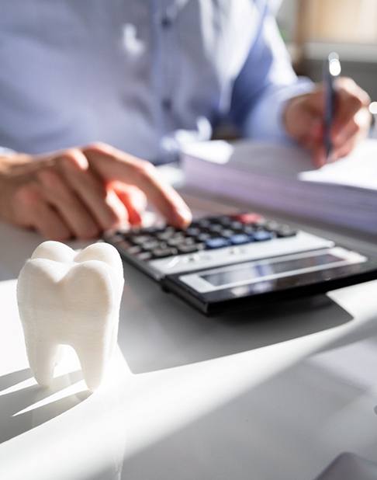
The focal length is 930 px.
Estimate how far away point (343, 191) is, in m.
0.77
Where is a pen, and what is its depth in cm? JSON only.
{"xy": [330, 98], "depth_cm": 91.3}
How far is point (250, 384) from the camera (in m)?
0.51
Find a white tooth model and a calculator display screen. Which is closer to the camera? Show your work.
White tooth model: at (70, 307), depth ≈ 48.4 cm
Calculator display screen: at (268, 269), depth ≈ 61.0 cm
Comparison: 48.4 < 61.0
Closer: white tooth model
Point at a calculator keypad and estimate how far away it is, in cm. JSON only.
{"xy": [200, 236], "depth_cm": 67.6}
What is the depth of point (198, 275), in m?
0.60
